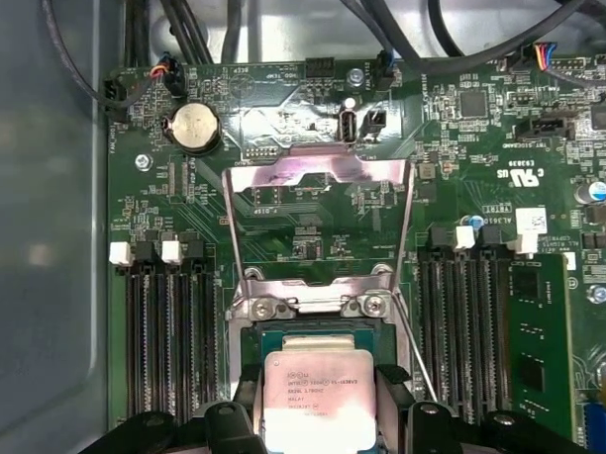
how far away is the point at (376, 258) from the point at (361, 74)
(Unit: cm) 8.1
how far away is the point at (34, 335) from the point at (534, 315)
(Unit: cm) 17.5
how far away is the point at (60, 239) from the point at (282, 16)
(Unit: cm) 14.3
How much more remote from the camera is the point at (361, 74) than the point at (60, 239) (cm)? 3.4
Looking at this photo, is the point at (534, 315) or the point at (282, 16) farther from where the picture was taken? point at (282, 16)
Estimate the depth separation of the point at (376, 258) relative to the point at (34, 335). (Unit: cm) 4.6
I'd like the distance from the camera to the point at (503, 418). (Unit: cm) 10.5
